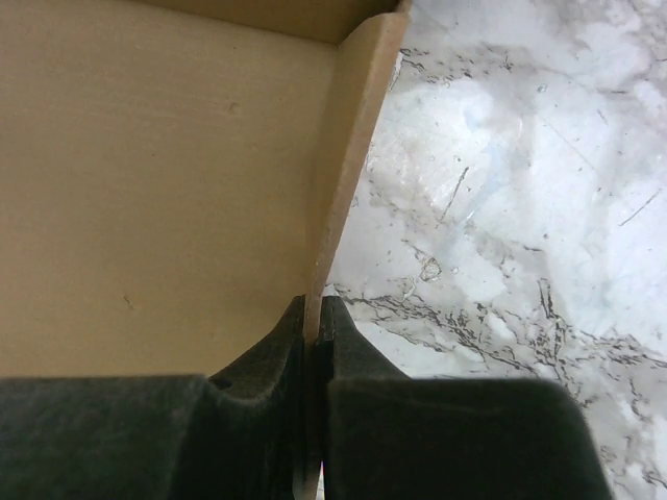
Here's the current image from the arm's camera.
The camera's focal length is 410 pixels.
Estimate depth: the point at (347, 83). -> ~0.128 metres
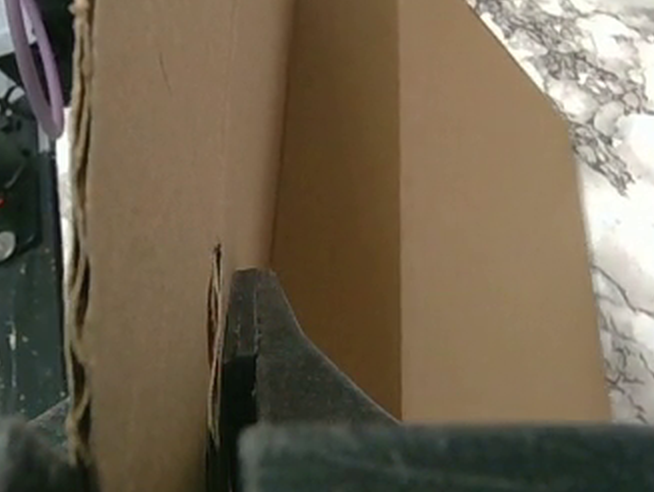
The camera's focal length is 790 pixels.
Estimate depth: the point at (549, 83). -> ~0.509 metres
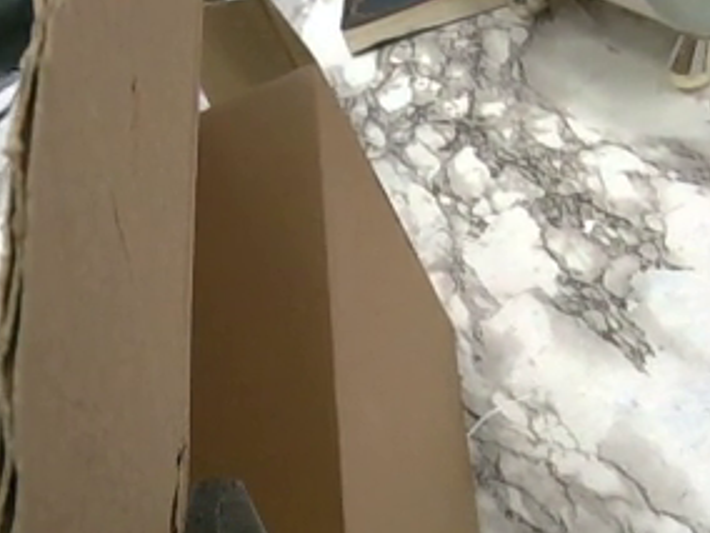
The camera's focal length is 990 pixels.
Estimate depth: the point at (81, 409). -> ~0.070 metres
